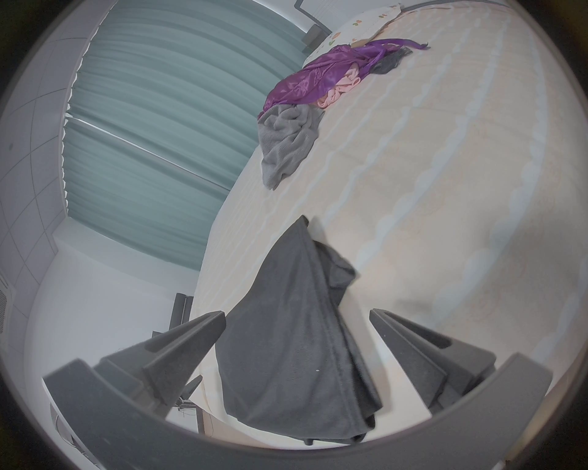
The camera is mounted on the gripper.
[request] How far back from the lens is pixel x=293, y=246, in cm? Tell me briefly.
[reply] The range from the camera to pixel x=293, y=246 is 20.0 cm.
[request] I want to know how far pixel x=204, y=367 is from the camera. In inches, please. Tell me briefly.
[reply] From where the picture was taken, pixel x=204, y=367 is about 14.6 in away.
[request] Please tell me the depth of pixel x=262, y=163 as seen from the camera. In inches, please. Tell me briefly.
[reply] Looking through the camera, pixel x=262, y=163 is about 15.1 in away.
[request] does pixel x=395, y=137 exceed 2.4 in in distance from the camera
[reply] Yes
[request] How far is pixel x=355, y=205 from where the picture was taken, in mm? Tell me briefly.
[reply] The distance from the camera to pixel x=355, y=205 is 168 mm.
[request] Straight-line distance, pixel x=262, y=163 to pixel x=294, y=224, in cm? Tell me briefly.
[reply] Straight-line distance, pixel x=262, y=163 to pixel x=294, y=224: 25.3 cm.
